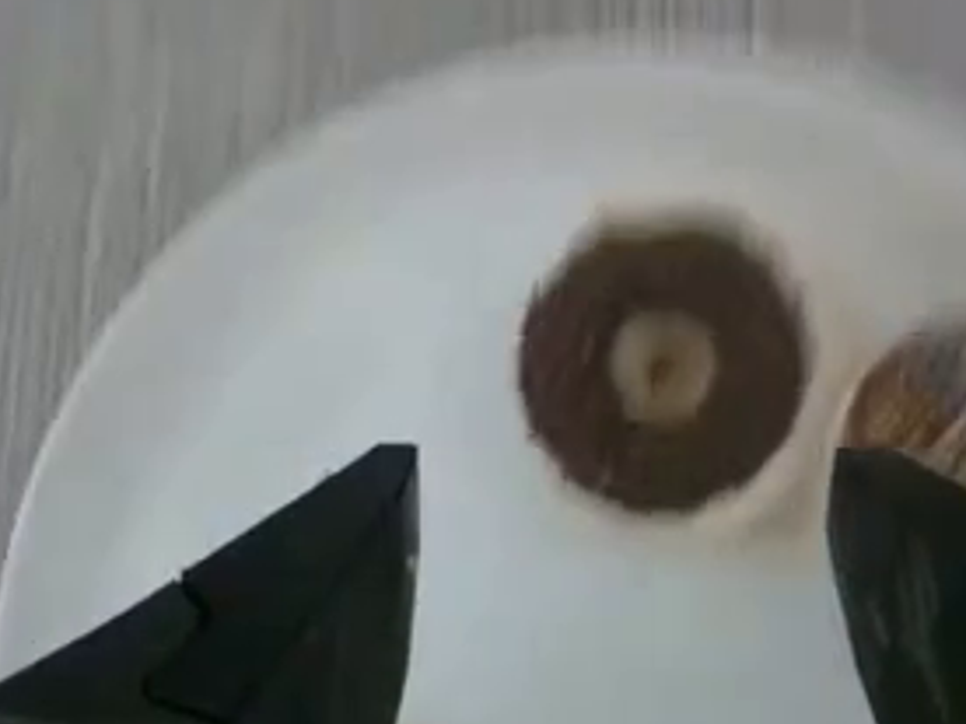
### Compared with 3.5 in, is the dark brown donut near (663,368) narrower?
[1] Yes [2] No
[1]

### Which direction, right or left, would a robot push the dark brown donut near (663,368) to get it to the white plate near (271,362)?
[1] left [2] right
[1]

